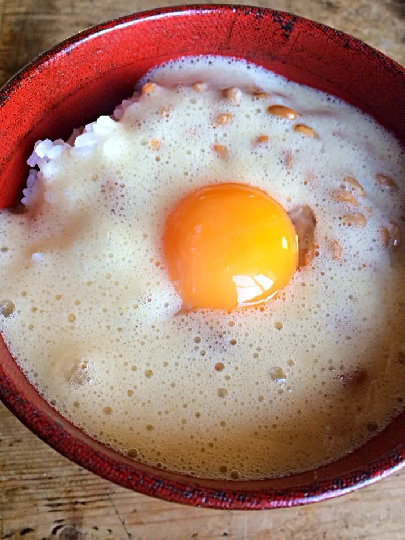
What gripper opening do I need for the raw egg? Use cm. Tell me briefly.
3.9 centimeters
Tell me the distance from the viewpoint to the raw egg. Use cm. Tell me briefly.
Approximately 23.5 centimeters.
